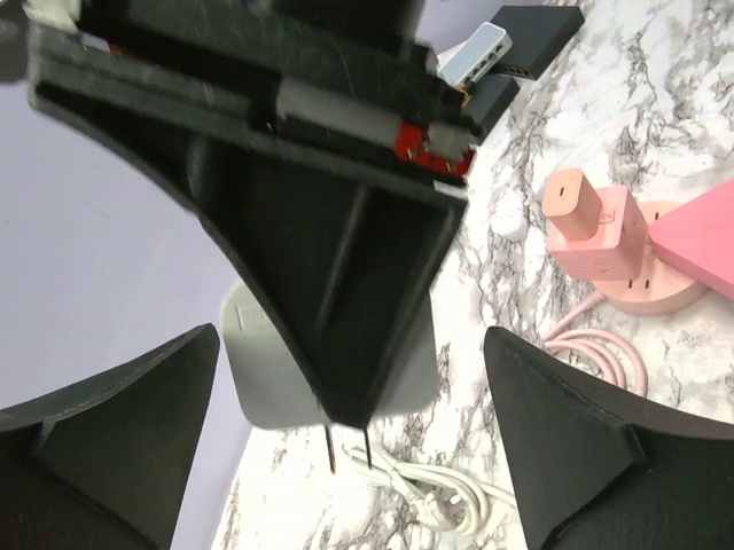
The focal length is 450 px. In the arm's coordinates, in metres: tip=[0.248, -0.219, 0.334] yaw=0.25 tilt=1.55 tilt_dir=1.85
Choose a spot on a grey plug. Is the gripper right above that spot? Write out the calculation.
Grey plug: pixel (263, 384)
Where the gripper would land: (646, 497)
Gap right in the picture ≈ -0.022 m
Gap up in the picture ≈ -0.015 m, after correcting for the viewing angle (in raw pixels, the point is above the landing spot)
Picture right, in the arm's axes = (cos(yaw), sin(yaw)) = (cos(0.25), sin(0.25)) = (0.969, 0.247)
Picture up, in the arm's axes = (-sin(yaw), cos(yaw)) = (-0.247, 0.969)
Move = gap right * picture right + gap up * picture up = -0.022 * (0.969, 0.247) + (-0.015) * (-0.247, 0.969) = (-0.018, -0.020) m
Target = tip + move = (0.248, -0.219) + (-0.018, -0.020) = (0.230, -0.239) m
Distance to move = sqrt((-0.018)^2 + (-0.020)^2) = 0.027 m
Lined up (within 0.02 m)? 0.027 >= 0.02, so no
